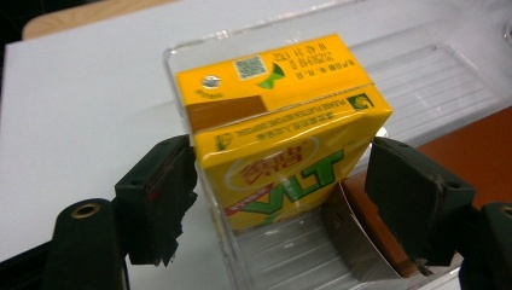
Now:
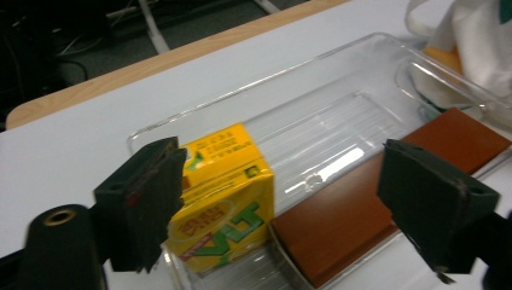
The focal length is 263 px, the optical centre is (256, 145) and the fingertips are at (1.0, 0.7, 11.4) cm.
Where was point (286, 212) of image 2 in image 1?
[362, 172]
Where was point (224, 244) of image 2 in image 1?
[278, 201]
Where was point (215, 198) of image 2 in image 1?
[304, 133]
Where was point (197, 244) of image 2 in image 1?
[251, 197]
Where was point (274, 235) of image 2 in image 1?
[346, 198]
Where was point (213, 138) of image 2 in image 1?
[297, 49]
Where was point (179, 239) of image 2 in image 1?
[235, 186]
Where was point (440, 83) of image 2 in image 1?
out of view
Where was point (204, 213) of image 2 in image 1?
[282, 153]
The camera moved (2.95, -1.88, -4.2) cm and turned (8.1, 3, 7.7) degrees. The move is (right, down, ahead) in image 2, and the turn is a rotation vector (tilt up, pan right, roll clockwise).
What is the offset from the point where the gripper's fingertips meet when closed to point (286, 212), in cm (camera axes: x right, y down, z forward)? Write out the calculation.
In image 1: (362, 172)
Lens distortion: small
Corrected for the turn = (362, 172) rotated by (-8.1, -3, -7.7) degrees = (353, 196)
Parallax in x = 353 - 286 = 67 px
Pixels from centre = 353 - 256 = 97 px
Depth = (focal length · move right - pixels from centre · move ahead) / parallax = (263 · 2.95 - 97 · (-4.2)) / 67 = (775.85 - (-407.4)) / 67 = 1183.25 / 67 = 17.7 cm
Right of the camera = (x - centre x) · depth / focal length = (286 - 256) · 17.7 / 263 = 2.0 cm
Down from the camera = (y - centre y) · depth / focal length = (212 - 145) · 17.7 / 263 = 4.5 cm
Offset = (right, down, depth) - fingertips = (2.0, 4.5, 17.7) - (1.0, 0.7, 11.4) = (1.0, 3.8, 6.3) cm
Would closing now pinch that exact spot? no
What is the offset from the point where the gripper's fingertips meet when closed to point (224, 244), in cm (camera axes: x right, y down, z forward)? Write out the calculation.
In image 1: (278, 201)
Lens distortion: small
Corrected for the turn = (278, 201) rotated by (-8.1, -3, -7.7) degrees = (275, 238)
Parallax in x = 275 - 224 = 51 px
Pixels from centre = 275 - 256 = 19 px
Depth = (focal length · move right - pixels from centre · move ahead) / parallax = (263 · 2.95 - 19 · (-4.2)) / 51 = (775.85 - (-79.8)) / 51 = 855.65 / 51 = 16.8 cm
Right of the camera = (x - centre x) · depth / focal length = (224 - 256) · 16.8 / 263 = -2.0 cm
Down from the camera = (y - centre y) · depth / focal length = (244 - 145) · 16.8 / 263 = 6.3 cm
Offset = (right, down, depth) - fingertips = (-2.0, 6.3, 16.8) - (1.0, 0.7, 11.4) = (-3.0, 5.6, 5.4) cm
Would closing now pinch that exact spot? no
